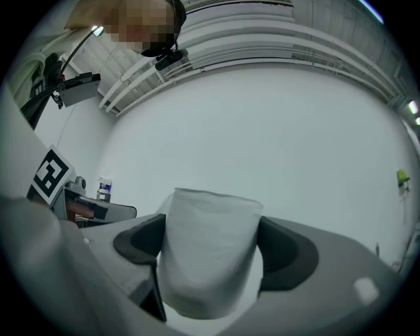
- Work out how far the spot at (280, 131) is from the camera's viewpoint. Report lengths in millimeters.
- approx. 427 mm
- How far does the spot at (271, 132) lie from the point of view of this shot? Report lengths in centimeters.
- approx. 44.1 cm
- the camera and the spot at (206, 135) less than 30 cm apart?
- no
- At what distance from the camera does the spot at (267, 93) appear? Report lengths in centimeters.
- approx. 54.6 cm
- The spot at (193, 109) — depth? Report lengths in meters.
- approx. 0.711 m
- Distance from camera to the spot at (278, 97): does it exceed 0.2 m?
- yes
